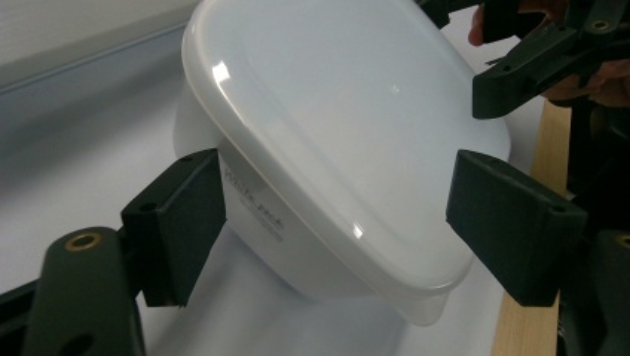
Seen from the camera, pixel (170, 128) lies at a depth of 15.5 cm.
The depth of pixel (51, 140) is 13.1 cm.
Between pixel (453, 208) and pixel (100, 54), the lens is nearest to pixel (453, 208).
